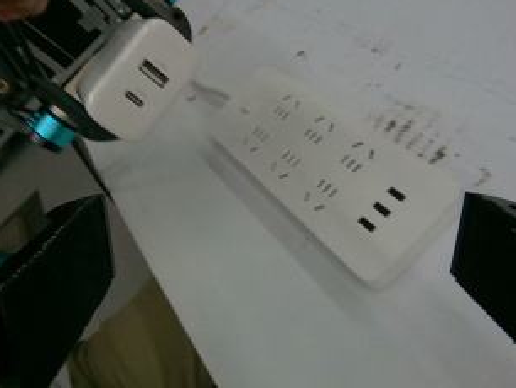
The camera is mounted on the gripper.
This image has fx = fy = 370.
To fit around the charger, the fingers should spread 47mm.
The real-world distance between the power strip at (368, 196) and the charger at (137, 76) is approximately 176mm.
The distance between the camera and the charger comes out to 142mm.
From the image, the width of the power strip is estimated at 86mm.
